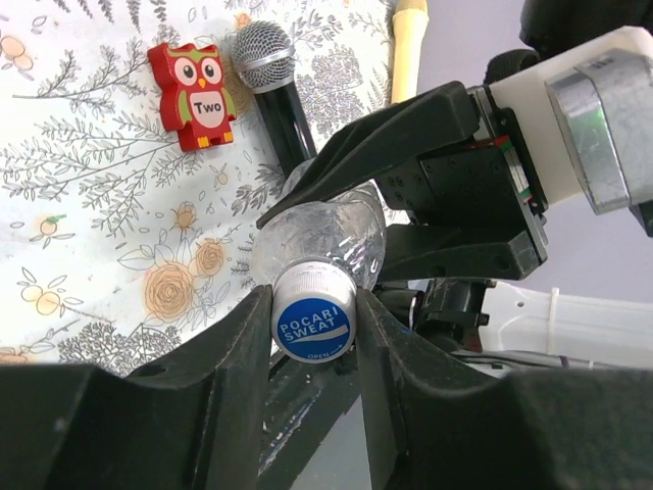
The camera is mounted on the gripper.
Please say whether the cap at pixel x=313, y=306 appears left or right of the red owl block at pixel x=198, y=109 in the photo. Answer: right
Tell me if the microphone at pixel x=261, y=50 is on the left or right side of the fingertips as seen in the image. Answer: left
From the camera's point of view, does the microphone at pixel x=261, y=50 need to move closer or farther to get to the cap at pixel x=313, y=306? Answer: closer
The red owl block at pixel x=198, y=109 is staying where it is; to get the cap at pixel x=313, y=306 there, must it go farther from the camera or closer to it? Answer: farther
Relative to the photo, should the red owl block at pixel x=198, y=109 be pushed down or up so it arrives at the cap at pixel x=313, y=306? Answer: down
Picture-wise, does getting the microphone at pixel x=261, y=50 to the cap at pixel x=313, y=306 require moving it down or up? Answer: down
